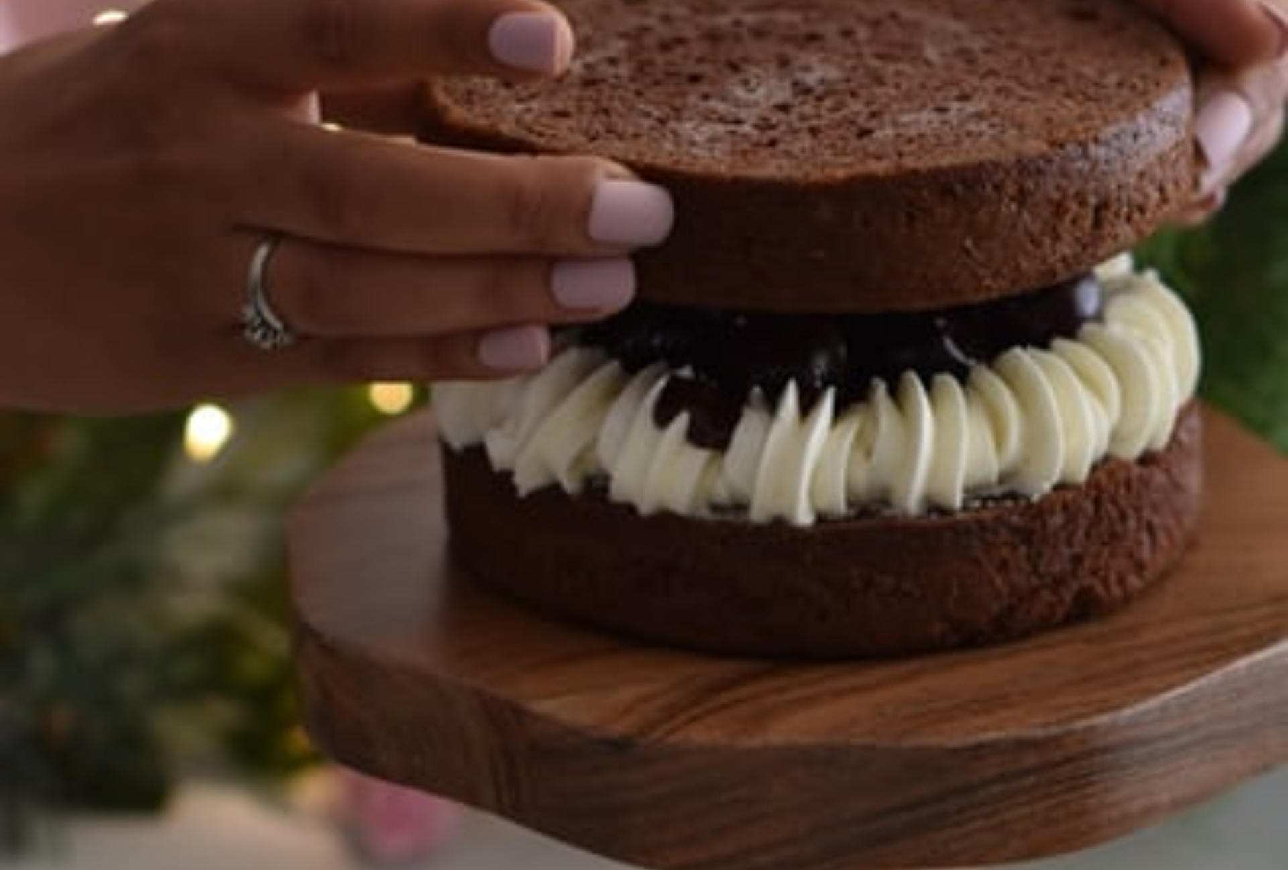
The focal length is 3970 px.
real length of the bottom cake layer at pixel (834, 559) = 14.2 cm
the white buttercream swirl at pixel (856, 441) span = 14.7 cm
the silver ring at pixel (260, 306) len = 2.0 cm
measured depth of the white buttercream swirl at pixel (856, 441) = 78.0 cm
